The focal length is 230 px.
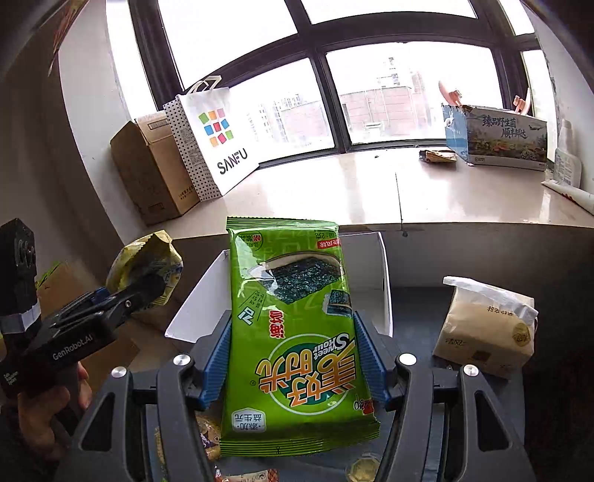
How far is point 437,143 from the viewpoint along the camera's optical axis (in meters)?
0.616

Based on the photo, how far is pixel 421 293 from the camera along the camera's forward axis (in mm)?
353

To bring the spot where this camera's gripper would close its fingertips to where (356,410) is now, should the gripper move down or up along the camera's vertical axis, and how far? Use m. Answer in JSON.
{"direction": "down", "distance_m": 0.034}

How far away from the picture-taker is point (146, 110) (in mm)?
761

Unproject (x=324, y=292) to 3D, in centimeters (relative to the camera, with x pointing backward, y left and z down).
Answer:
(-12.1, -1.7, 1.9)

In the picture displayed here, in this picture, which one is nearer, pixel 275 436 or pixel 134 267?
pixel 275 436

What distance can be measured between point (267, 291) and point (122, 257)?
12.3cm

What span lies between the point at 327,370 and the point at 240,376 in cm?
4.0

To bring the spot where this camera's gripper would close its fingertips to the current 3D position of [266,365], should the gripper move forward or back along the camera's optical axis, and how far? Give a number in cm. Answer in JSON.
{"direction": "back", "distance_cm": 3.1}

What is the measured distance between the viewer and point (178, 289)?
0.715 m

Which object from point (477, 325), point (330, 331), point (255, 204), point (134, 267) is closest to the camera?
point (330, 331)

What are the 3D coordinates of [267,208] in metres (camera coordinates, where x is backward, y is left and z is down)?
(-0.505, 0.055, -0.107)

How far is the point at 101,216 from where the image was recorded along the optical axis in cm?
66.6

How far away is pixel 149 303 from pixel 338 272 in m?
0.150

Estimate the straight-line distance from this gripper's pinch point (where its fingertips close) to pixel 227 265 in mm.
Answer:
328

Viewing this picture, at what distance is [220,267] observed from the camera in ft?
1.351

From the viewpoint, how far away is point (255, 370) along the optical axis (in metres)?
0.096

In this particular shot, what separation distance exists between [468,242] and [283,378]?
342mm

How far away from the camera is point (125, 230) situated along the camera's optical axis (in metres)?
0.718

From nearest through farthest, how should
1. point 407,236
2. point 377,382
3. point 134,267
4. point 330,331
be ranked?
point 377,382
point 330,331
point 134,267
point 407,236

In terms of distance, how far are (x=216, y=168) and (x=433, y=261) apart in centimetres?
70.1

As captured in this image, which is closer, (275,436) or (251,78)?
(275,436)

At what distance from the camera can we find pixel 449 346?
219 mm

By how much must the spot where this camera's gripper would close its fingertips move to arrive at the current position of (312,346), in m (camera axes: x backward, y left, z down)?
(0.025, -0.009, 0.007)

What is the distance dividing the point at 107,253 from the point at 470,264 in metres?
1.337

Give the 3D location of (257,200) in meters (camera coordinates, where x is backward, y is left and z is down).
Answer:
(-0.580, 0.091, -0.147)

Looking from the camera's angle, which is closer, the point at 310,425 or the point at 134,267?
the point at 310,425
